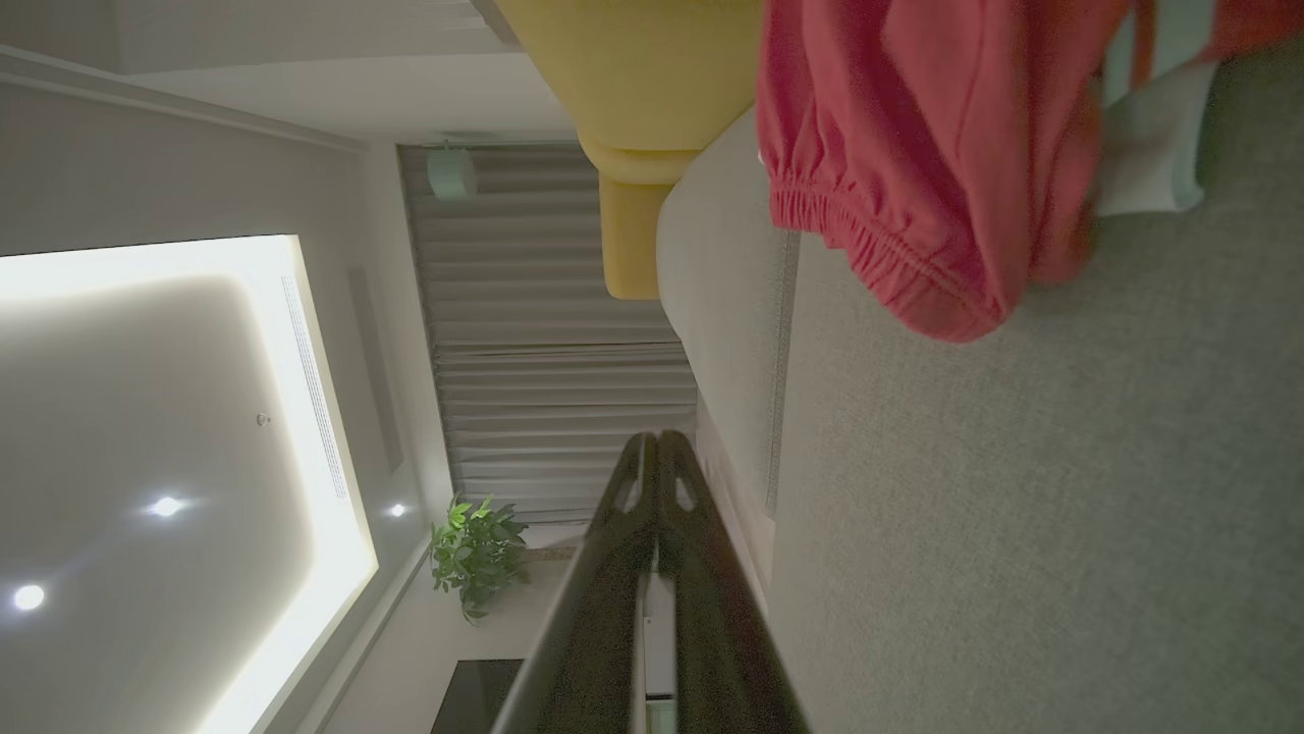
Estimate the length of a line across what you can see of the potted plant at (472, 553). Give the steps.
True size ≈ 72.5 cm
Edges: (435, 582), (515, 521)
Size in the image = sqrt((515 - 435)^2 + (582 - 521)^2) = 101 px
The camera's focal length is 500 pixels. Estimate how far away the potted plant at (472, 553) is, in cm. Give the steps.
Depth = focal length * true size / size in the image = 500 * 72.5 / 101 = 358.9 cm
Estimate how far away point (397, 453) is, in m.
3.901
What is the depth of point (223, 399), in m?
2.304
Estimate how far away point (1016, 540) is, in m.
0.156
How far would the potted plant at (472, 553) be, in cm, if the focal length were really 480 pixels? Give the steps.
Depth = focal length * true size / size in the image = 480 * 72.5 / 101 = 344.6 cm
